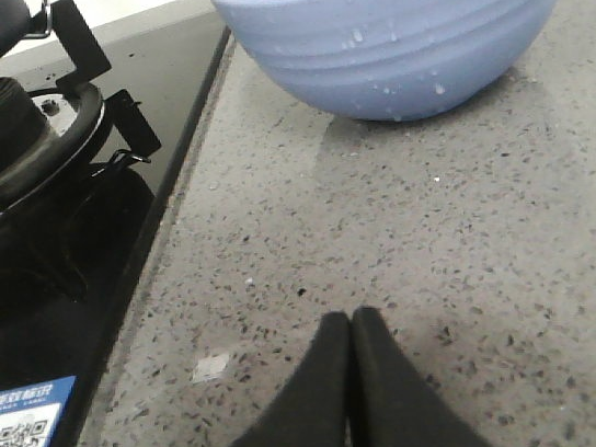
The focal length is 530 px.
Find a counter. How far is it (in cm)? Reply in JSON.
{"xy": [493, 237], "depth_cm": 16.8}
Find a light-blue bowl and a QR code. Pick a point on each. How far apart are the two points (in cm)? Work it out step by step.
Light-blue bowl: pixel (393, 27), depth ~ 15.9 cm
QR code: pixel (27, 423), depth ~ 15.6 cm
Gap across the image ~ 15.7 cm
Depth gap = 15.9 - 15.6 = 0.3 cm
Distance = sqrt(gap across the image**2 + depth gap**2) = sqrt(15.7**2 + 0.3**2) = 15.7 cm
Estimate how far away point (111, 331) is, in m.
0.183
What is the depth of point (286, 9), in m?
0.169
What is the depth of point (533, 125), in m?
0.207
